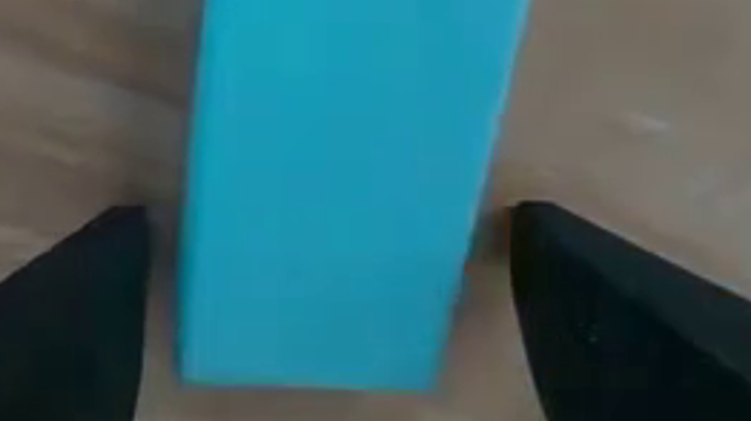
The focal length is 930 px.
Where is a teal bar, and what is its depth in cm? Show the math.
Location: (365, 93)
Endpoints: (196, 80), (501, 110)
Size in the image = sqrt((501 - 196)^2 + (110 - 80)^2) = 306 px
Real size ≈ 3.0 cm
Distance = focal length * real size / size in the image = 930 * 3.0 / 306 = 9.1 cm
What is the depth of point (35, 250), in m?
0.11
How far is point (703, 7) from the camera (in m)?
0.10
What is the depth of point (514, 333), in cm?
12.0
